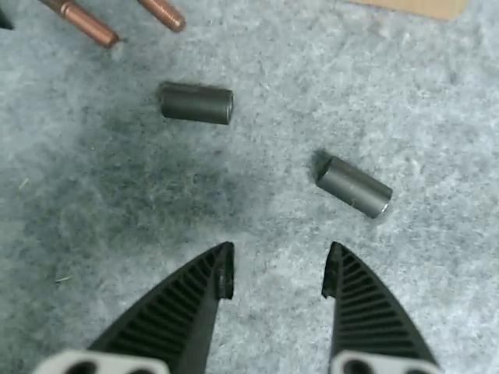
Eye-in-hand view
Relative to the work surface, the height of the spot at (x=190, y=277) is 7 cm.
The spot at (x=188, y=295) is 8 cm above the work surface.
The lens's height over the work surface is 18 cm.
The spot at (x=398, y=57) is 0 cm above the work surface.
